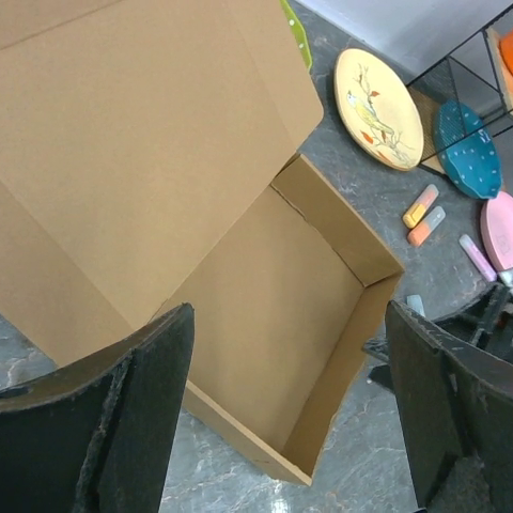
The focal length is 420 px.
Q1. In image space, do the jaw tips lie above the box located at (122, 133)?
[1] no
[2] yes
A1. 1

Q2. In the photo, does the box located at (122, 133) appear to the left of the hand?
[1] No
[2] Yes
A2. 2

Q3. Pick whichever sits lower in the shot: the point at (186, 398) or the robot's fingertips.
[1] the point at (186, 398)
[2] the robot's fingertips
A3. 1

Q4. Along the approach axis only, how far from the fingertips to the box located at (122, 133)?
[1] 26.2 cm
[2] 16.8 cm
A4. 2

